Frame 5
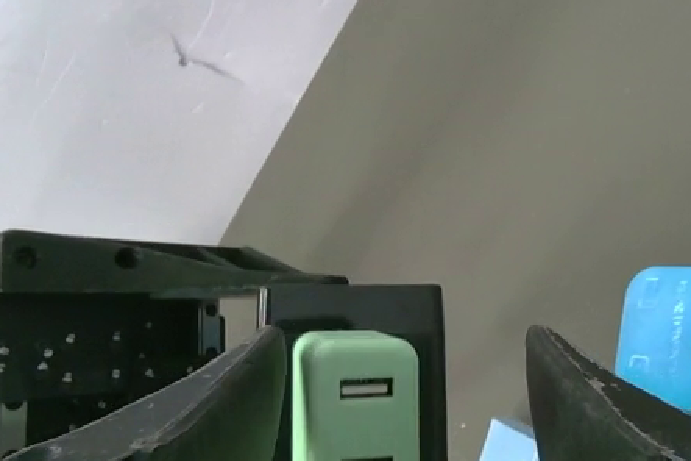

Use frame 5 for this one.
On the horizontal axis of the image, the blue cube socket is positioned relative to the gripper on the right.
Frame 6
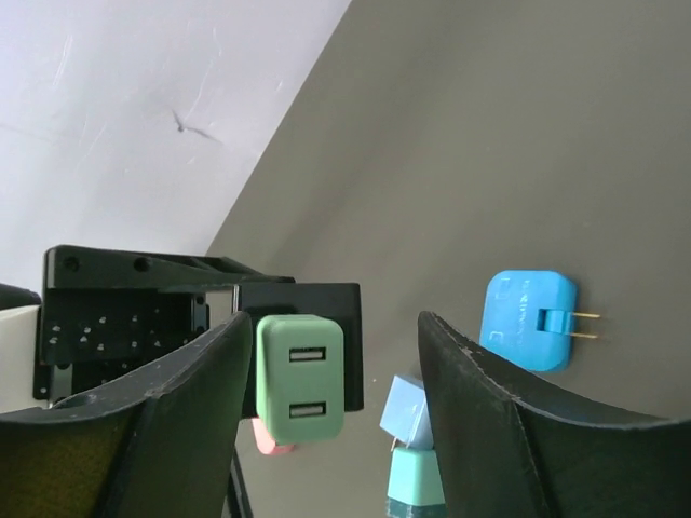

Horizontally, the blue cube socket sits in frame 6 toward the right.
